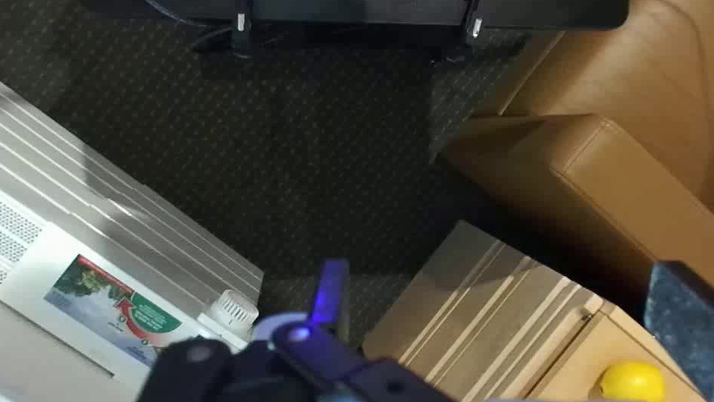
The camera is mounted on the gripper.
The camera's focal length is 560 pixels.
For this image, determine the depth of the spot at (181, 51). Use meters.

~1.339 meters

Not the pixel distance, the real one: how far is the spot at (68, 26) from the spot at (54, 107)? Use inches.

~7.3 inches

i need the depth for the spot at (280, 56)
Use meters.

~1.358 meters

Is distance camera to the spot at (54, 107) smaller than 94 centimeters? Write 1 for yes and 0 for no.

0

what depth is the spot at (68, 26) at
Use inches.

~51.7 inches

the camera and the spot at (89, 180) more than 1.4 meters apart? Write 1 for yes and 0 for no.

0

